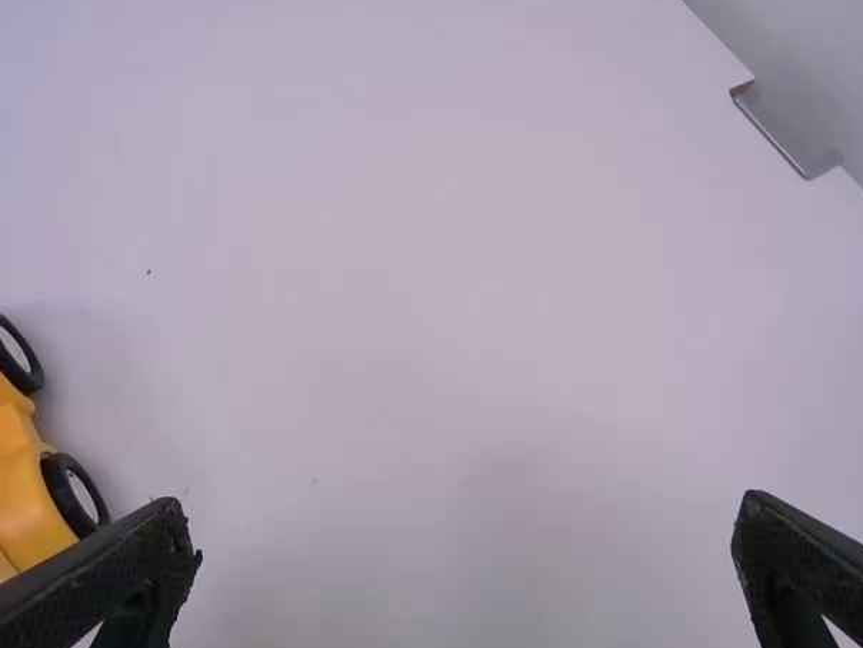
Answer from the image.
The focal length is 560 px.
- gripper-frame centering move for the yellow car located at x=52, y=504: left: 9.6 centimeters; down: 2.2 centimeters
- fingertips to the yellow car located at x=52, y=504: 10.2 centimeters
